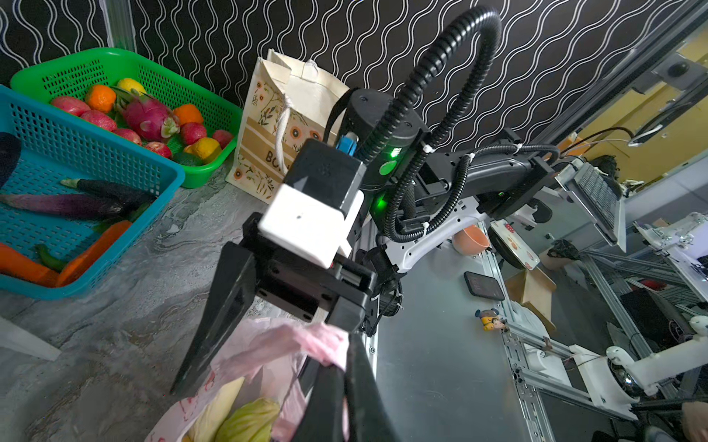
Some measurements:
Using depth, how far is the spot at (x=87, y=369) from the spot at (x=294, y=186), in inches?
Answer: 18.6
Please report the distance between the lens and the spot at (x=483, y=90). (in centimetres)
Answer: 56.4
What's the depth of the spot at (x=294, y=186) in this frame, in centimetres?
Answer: 11.0
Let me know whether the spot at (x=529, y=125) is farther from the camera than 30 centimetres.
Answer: yes
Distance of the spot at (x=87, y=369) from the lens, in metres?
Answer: 0.348
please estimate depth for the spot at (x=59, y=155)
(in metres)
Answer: 0.472
